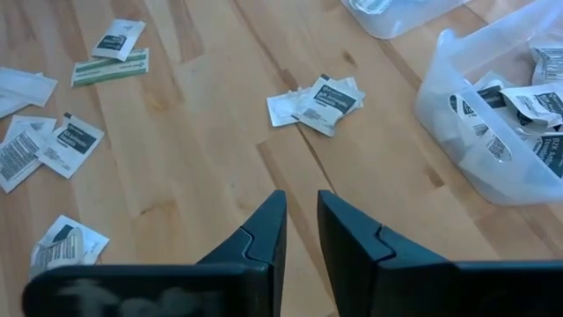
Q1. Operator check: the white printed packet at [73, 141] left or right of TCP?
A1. left

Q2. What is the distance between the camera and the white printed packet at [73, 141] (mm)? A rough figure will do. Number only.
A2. 292

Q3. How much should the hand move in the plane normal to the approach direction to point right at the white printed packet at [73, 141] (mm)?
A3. 223 to the left / 33 down

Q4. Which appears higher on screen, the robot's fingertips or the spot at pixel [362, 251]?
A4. the robot's fingertips

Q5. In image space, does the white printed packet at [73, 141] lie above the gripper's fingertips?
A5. yes

